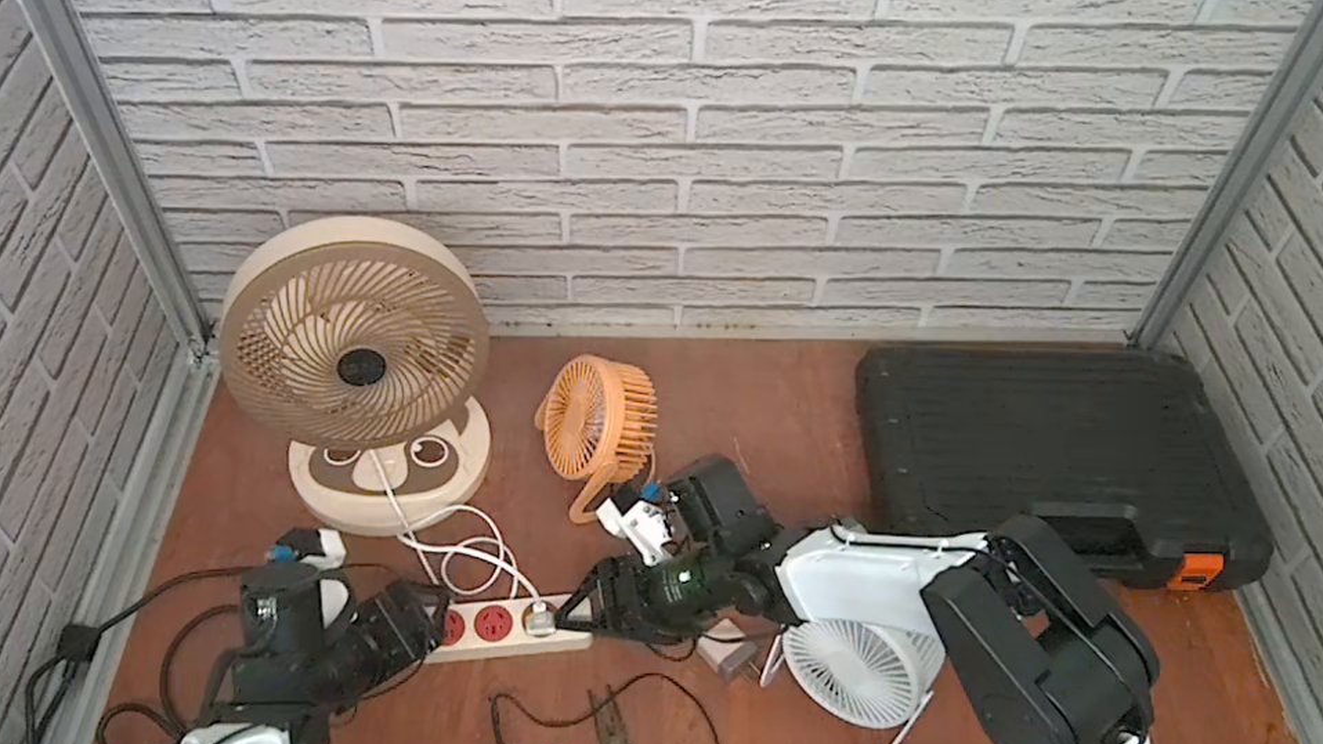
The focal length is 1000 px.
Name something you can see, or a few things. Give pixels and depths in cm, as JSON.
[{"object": "black plastic tool case", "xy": [1116, 465], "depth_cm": 101.1}, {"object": "large beige desk fan", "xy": [361, 343], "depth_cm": 87.3}]
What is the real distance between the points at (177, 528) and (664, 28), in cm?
71.1
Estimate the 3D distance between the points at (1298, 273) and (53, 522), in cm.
125.5
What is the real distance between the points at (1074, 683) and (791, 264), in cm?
71.9
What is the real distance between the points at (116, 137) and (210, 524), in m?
0.411
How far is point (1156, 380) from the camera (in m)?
1.092
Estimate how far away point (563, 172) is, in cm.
108.8
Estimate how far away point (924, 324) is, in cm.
126.2
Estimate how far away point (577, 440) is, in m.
1.025
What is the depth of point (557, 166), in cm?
108.6
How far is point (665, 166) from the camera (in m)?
1.085
